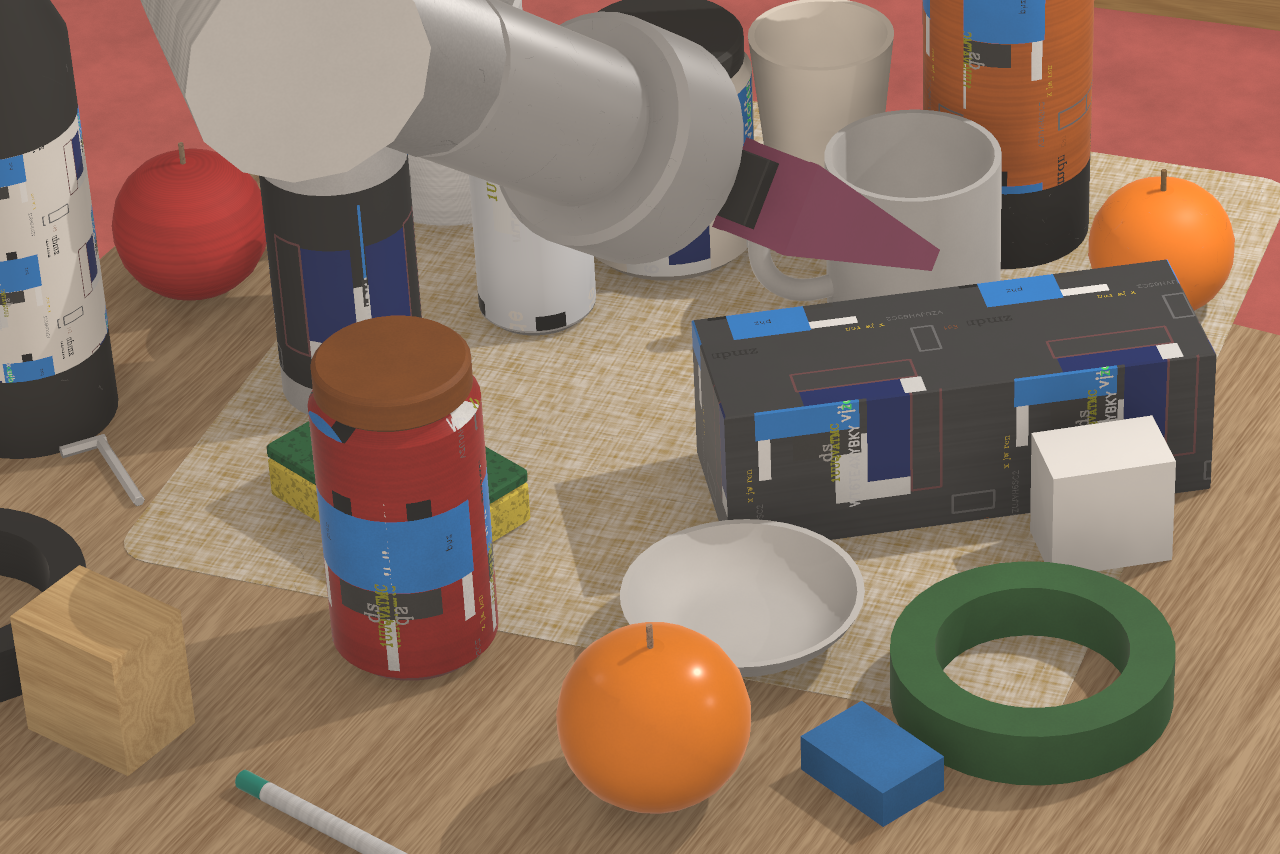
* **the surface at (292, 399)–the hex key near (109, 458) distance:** 0.09 m
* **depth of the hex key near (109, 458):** 1.79 m
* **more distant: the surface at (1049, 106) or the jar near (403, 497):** the surface at (1049, 106)
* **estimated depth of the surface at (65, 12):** 3.44 m
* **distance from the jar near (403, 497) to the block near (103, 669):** 0.13 m
